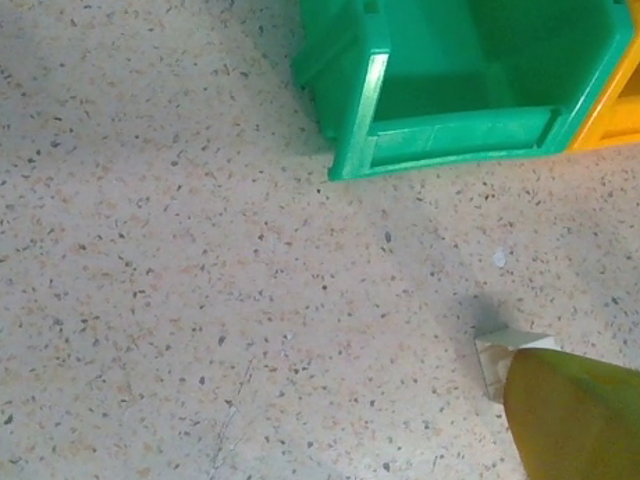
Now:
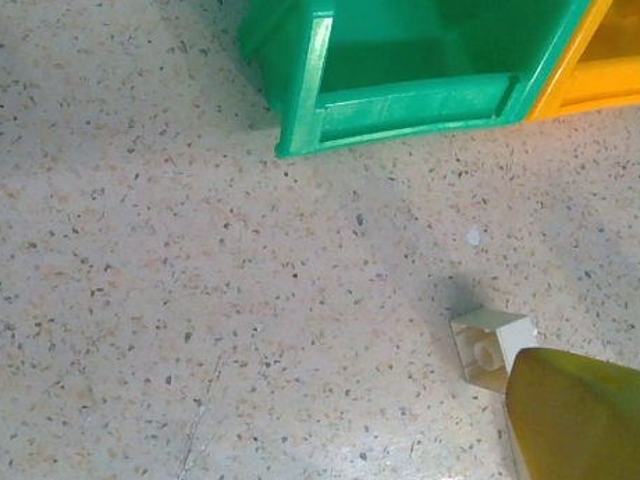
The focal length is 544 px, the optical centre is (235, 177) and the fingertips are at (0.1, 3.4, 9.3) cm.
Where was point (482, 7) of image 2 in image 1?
[523, 44]
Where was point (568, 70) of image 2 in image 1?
[608, 104]
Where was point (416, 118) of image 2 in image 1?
[460, 147]
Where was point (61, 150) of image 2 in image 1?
[112, 161]
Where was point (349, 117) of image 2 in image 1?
[398, 145]
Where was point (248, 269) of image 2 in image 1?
[280, 279]
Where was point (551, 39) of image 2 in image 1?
[592, 75]
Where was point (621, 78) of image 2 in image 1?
out of view
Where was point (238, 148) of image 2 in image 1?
[274, 164]
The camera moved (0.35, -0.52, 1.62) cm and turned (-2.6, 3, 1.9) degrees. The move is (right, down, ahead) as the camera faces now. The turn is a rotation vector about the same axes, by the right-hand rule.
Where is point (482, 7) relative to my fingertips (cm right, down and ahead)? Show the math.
In image 1: (523, 44)
Lens distortion: too large to triangulate
Depth by eye ~ 24.8 cm
Right of the camera = (x - centre x) * depth / focal length = (482 - 235) * 24.8 / 544 = 11.3 cm
Down from the camera = (y - centre y) * depth / focal length = (7 - 177) * 24.8 / 544 = -7.8 cm
From the fingertips = (right, down, depth) - fingertips = (11.3, -7.8, 24.8) - (0.1, 3.4, 9.3) = (11.2, -11.2, 15.5) cm
Is that point where the fingertips would close? no
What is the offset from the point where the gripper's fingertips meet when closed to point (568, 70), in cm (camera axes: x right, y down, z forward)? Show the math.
In image 1: (608, 104)
Lens distortion: too large to triangulate
Depth by eye ~ 23.2 cm
Right of the camera ~ 14.4 cm
Down from the camera ~ -4.6 cm
From the fingertips = (right, down, depth) - fingertips = (14.4, -4.6, 23.2) - (0.1, 3.4, 9.3) = (14.3, -8.0, 13.9) cm
Is that point where the fingertips would close? no
